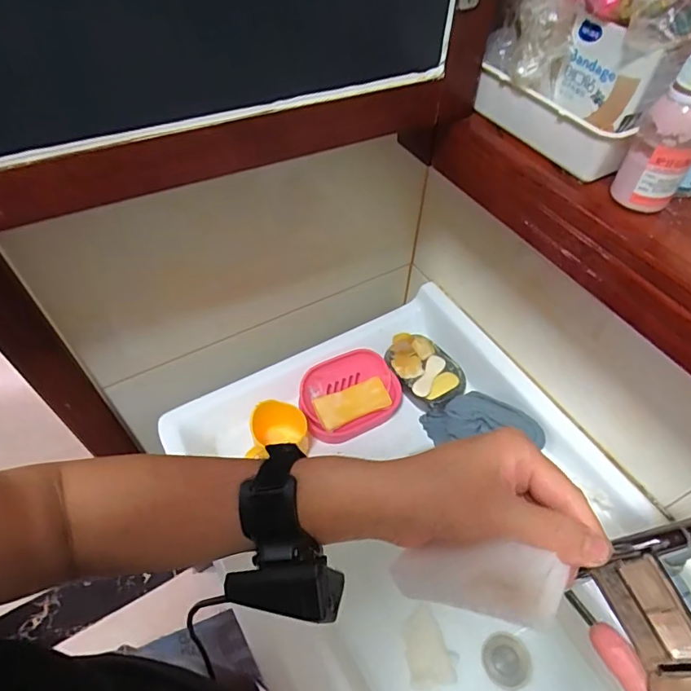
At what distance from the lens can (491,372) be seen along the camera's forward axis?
0.759 metres

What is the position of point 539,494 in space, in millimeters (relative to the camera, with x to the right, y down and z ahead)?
(111, 85, 272)

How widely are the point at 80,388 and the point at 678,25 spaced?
72.7 centimetres

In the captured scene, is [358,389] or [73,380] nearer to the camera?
[73,380]

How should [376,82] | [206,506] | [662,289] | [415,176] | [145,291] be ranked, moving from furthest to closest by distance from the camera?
[415,176], [145,291], [376,82], [662,289], [206,506]

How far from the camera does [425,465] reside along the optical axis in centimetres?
27.5

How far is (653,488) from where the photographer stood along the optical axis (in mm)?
580

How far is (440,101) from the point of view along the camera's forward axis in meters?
0.451

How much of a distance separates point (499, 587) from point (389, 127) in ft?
1.255

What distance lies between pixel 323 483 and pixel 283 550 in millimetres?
51

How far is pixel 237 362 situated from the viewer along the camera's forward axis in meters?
0.805

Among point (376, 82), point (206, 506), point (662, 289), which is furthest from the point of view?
point (376, 82)

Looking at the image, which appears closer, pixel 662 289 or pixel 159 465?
pixel 159 465

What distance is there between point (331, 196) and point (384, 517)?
562 mm

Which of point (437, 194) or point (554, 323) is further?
point (437, 194)

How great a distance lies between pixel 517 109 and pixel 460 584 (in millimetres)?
389

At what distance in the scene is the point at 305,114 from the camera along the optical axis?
39.9cm

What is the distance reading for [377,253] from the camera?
0.849 metres

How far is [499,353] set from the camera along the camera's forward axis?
2.486 feet

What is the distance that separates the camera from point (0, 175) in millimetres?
313

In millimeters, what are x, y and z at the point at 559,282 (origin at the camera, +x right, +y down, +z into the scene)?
(280, -82, 628)

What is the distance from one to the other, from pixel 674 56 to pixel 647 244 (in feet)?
0.419

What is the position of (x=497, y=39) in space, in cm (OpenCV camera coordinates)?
(13.2, -26.5, 42.5)
